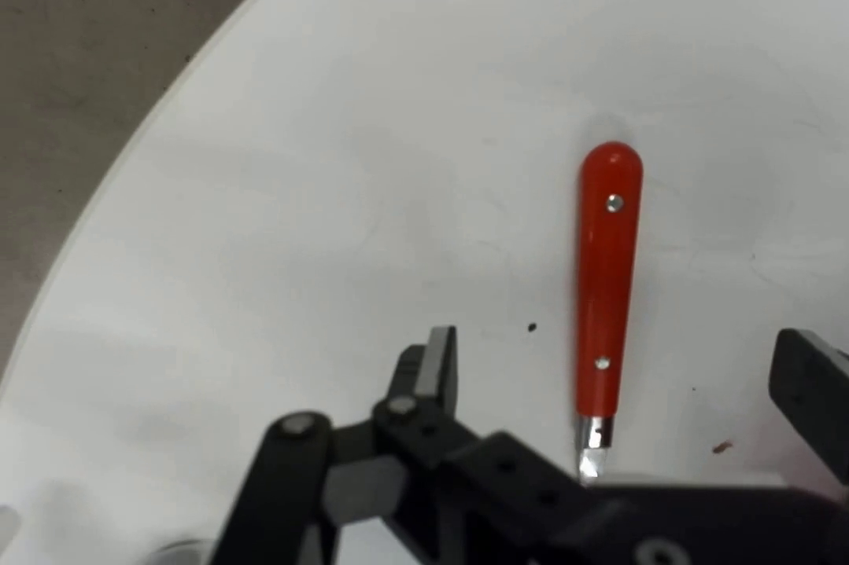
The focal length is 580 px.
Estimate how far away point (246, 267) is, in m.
0.180
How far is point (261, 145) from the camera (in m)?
0.169
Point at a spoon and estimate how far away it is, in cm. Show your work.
Pixel: (606, 283)
Edges: (575, 309), (628, 313)
Span in pixels = √((628 - 575)² + (313 - 309)²) = 53 px
Real span ≈ 1.6 cm
Depth = focal length × real span / span in pixels = 580 × 1.6 / 53 = 17.5 cm
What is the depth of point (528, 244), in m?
0.179
